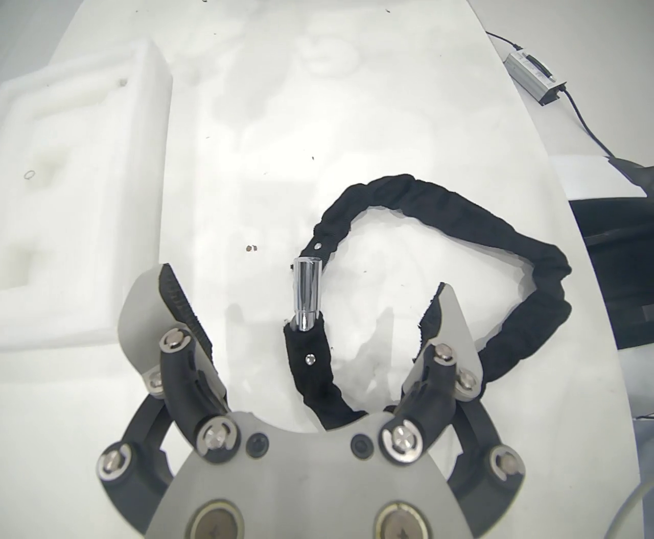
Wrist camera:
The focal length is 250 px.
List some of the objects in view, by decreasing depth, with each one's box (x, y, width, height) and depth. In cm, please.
1. silver power adapter: [504, 49, 61, 57]; 96.2 cm
2. white foam block: [0, 40, 172, 309]; 21.2 cm

